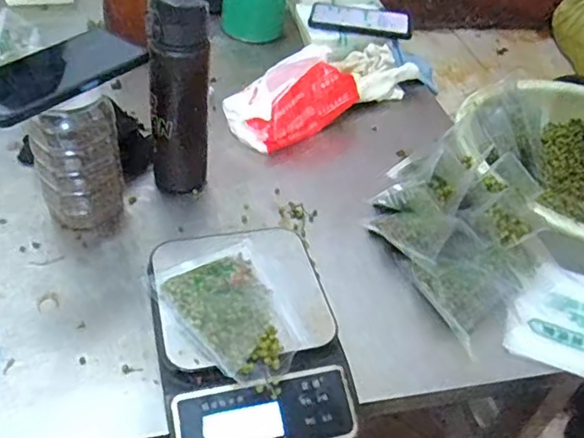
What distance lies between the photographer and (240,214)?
2.161ft

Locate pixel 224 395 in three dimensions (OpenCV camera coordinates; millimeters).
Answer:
(-53, 139, 451)

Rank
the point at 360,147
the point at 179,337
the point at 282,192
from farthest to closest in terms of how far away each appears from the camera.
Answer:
the point at 360,147, the point at 282,192, the point at 179,337

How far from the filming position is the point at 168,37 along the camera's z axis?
55.2 centimetres

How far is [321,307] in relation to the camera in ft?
1.659

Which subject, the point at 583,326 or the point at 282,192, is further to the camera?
the point at 282,192

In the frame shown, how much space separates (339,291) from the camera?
0.594 m

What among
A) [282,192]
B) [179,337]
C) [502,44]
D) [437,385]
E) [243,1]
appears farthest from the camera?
[502,44]

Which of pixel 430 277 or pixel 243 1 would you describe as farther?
pixel 243 1

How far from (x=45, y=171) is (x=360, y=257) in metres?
0.341

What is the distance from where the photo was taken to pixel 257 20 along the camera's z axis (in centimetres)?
97.6

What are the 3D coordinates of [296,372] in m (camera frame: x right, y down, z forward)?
(0.004, 0.125, 0.467)

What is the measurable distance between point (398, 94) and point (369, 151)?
0.147 metres

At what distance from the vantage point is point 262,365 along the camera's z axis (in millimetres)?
449

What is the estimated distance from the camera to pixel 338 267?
0.618 metres

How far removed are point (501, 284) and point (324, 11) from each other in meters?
0.568

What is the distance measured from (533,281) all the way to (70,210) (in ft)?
1.593

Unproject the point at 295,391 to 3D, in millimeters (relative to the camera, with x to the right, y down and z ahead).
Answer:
(3, 140, 467)

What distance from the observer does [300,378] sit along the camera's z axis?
467 mm

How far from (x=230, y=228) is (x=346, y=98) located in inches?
11.03

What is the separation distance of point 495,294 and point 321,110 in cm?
35.8

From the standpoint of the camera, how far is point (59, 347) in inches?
19.97

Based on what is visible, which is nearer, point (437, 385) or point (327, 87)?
point (437, 385)
